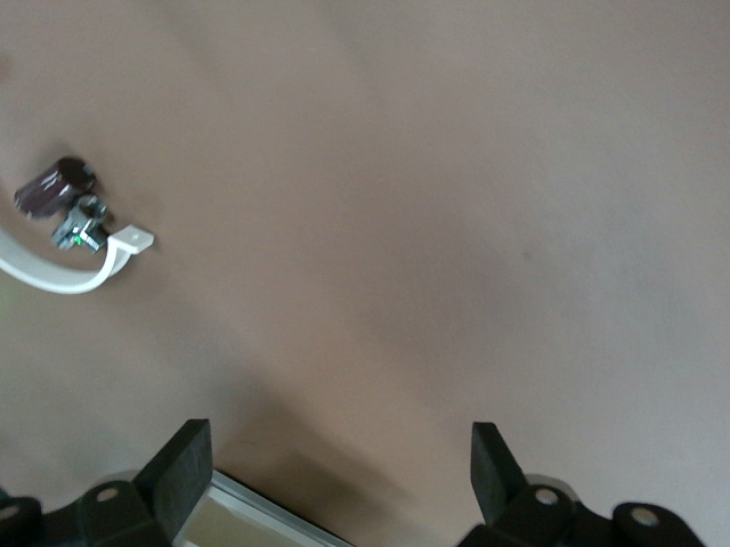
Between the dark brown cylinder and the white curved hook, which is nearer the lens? The dark brown cylinder
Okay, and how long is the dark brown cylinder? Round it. 0.06 m
